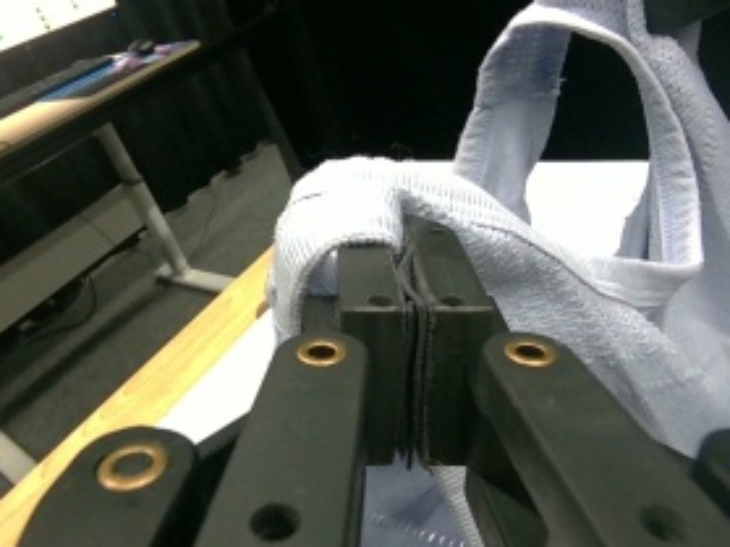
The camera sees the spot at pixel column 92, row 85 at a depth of 4.2 feet.
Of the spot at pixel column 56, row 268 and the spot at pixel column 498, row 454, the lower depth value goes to the spot at pixel column 498, row 454.
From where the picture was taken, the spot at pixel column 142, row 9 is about 6.6 feet away.
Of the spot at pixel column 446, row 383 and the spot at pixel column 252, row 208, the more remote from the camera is the spot at pixel column 252, row 208.
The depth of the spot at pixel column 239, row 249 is 6.6 feet.
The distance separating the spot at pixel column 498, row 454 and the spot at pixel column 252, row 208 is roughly 7.5 feet.
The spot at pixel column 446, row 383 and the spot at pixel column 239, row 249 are 6.6 feet apart.
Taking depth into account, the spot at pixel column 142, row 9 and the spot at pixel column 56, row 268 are 3.3 feet apart.
